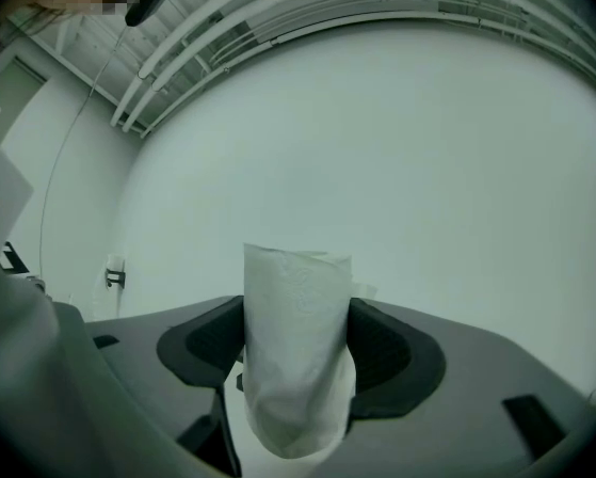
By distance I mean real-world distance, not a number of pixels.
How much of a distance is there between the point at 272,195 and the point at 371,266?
0.274m

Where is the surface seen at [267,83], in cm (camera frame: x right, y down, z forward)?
(-14.7, -72.8, 55.8)

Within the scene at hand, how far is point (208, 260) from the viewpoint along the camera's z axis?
1.387 ft

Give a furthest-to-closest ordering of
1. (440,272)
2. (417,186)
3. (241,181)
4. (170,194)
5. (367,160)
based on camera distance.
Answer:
(170,194) → (241,181) → (367,160) → (417,186) → (440,272)

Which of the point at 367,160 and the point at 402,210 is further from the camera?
the point at 367,160

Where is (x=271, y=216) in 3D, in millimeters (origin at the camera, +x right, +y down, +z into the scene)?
(-63, -54, 375)

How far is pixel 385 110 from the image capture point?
12.74 inches

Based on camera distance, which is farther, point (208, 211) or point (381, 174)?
point (208, 211)

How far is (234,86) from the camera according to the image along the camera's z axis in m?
0.692

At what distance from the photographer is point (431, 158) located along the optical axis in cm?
26.5

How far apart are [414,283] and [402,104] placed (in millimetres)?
457

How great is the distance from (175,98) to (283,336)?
2448mm

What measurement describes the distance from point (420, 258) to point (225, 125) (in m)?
0.822

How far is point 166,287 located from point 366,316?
0.664m

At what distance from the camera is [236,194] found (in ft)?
1.429

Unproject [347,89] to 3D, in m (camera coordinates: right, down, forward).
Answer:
(0.162, -0.480, 0.384)

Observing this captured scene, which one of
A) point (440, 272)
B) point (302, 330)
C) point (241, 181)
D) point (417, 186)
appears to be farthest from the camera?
point (241, 181)

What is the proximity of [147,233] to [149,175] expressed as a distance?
543mm

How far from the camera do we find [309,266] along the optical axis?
0.234ft

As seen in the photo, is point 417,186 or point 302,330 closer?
point 302,330

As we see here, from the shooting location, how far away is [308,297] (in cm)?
7.2

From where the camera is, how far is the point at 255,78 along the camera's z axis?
2.050ft

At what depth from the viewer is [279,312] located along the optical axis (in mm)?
73
